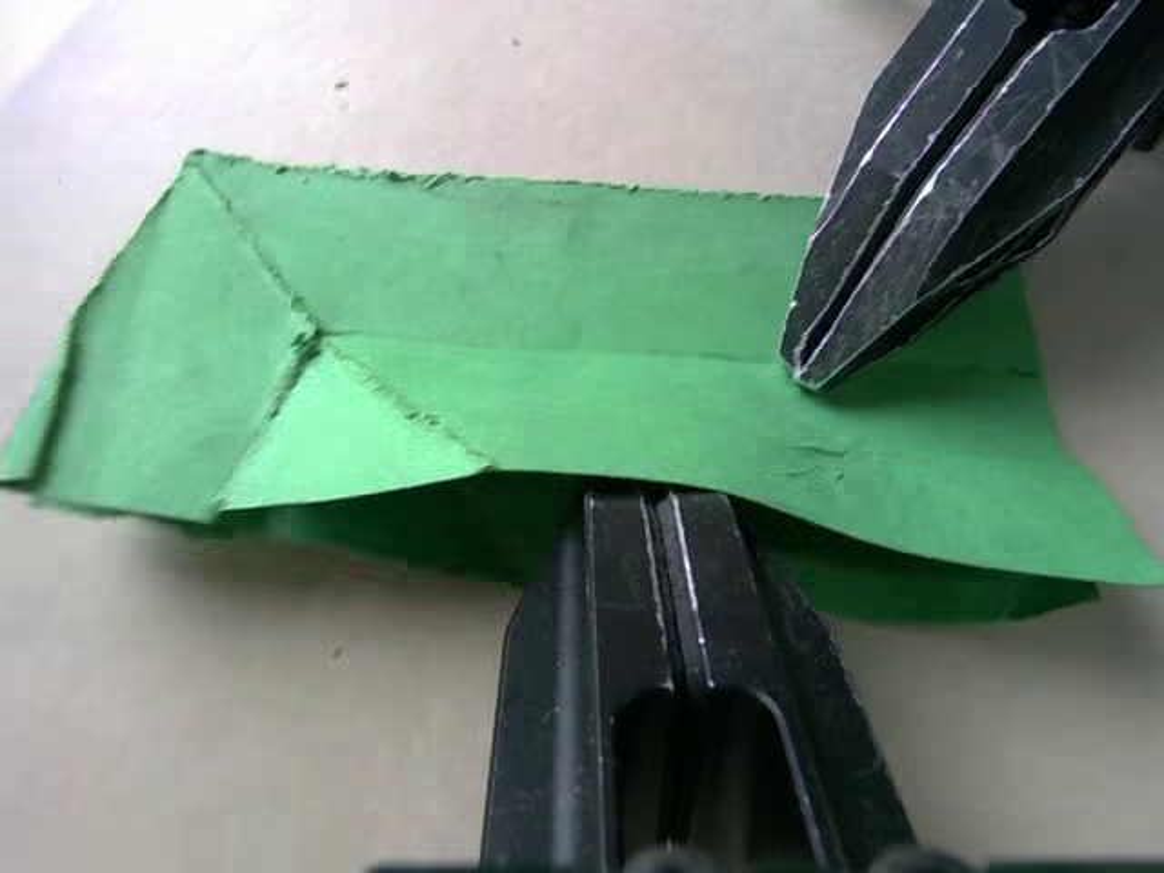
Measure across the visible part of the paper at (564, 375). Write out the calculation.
Physical span ≈ 14.6 cm
Endpoints: (75, 317), (1053, 433)
Apparent span = √((1053 - 75)² + (433 - 317)²) = 985 px
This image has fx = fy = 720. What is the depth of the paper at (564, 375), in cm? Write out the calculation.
Depth = focal length · physical span / apparent span = 720 · 14.6 / 985 = 10.7 cm
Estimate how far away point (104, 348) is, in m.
0.103
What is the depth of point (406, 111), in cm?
13.6
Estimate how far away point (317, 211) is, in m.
0.120
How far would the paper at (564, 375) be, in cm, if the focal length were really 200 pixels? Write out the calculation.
Depth = focal length · physical span / apparent span = 200 · 14.6 / 985 = 3.0 cm
